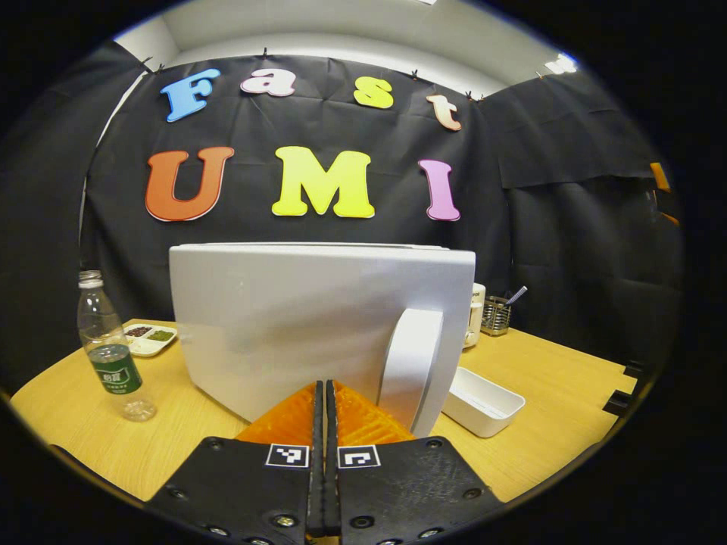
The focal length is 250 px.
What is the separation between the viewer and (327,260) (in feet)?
0.461

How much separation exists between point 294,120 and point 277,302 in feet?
2.834

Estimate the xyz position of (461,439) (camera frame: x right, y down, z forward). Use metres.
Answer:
(0.120, 0.209, 0.194)

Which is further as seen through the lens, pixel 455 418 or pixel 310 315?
pixel 455 418

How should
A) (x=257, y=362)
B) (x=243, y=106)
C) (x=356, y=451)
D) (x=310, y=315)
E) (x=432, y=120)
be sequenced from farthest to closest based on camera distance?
(x=432, y=120) → (x=243, y=106) → (x=257, y=362) → (x=310, y=315) → (x=356, y=451)

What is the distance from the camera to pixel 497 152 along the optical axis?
940 millimetres

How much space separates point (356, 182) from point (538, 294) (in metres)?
0.903

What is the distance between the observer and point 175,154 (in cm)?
52.1

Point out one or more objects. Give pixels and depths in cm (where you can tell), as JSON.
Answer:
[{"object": "door handle", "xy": [414, 363], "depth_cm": 10.9}, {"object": "water bottle", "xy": [111, 356]}, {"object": "microwave door", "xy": [304, 318], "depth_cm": 14.8}]

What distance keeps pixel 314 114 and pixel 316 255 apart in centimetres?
89.1

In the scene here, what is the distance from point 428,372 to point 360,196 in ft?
2.556

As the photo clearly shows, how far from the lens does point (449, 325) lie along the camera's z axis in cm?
12.7

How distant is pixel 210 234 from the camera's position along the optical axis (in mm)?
607

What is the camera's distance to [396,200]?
2.716 ft

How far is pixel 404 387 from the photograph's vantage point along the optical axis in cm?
11.1

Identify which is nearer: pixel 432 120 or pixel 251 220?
pixel 251 220

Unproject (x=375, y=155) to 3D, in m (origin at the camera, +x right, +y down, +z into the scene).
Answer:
(0.060, -0.498, 0.815)

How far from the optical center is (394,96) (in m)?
0.833
